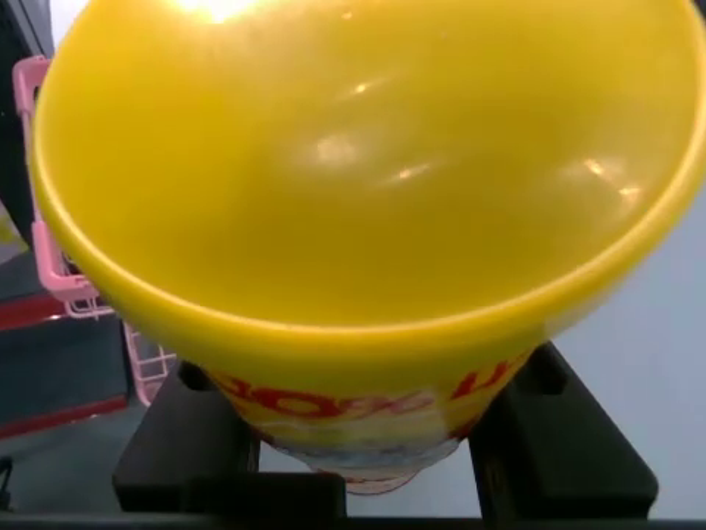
Using depth, how far is the spot at (102, 387) from the spot at (138, 345) in inches?
about 4.3 in
Say the depth of the spot at (88, 463). Answer in inches.
about 37.0 in
Check whether the distance from the camera to the spot at (138, 345) exceeds 90 in.
nope
I'd like the distance from the camera to the spot at (102, 436). Answer in inches.
about 38.0 in
Distance of the spot at (113, 408) from the lens in inches?
about 37.6 in
If I'm looking through this camera, how far away is the spot at (19, 421) in inches?
about 34.8 in
Can you tell how far the spot at (118, 382) is from the camera in inches?
about 37.3 in
